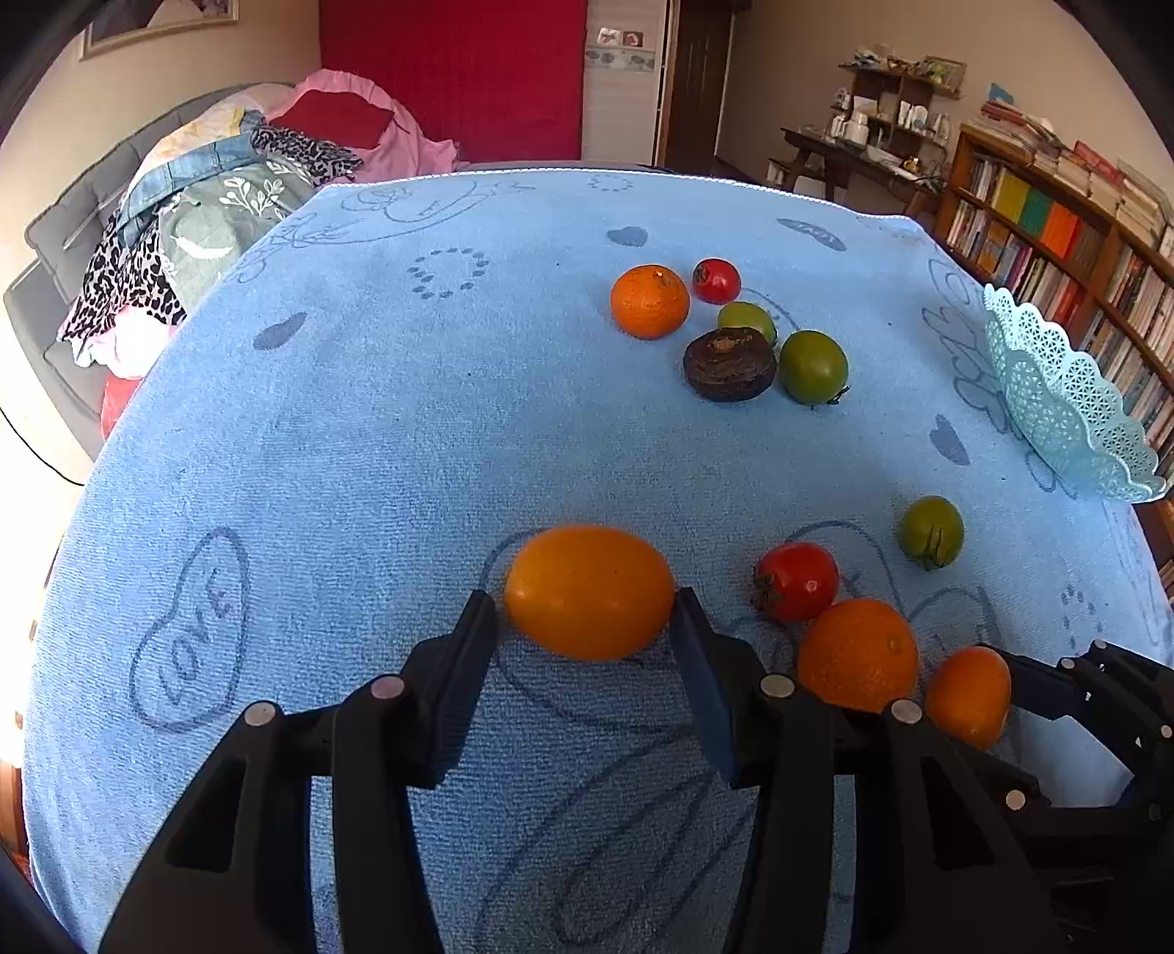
If the gripper always grabs whichever remaining object is closest to the camera, would it grab the smooth oval orange fruit located at [588, 591] later than the dark brown fruit located at [727, 362]? Answer: no
Which piece, right or left, would the smooth oval orange fruit located at [588, 591] land in if the picture were sliced top to bottom at a point between the red tomato located at [797, 577] and the smooth oval orange fruit located at [588, 591]? Answer: left
If the camera faces along -z, as in OpenGL, which would have the larger z coordinate, the smooth oval orange fruit located at [588, 591] or the dark brown fruit located at [727, 362]? Answer: the smooth oval orange fruit
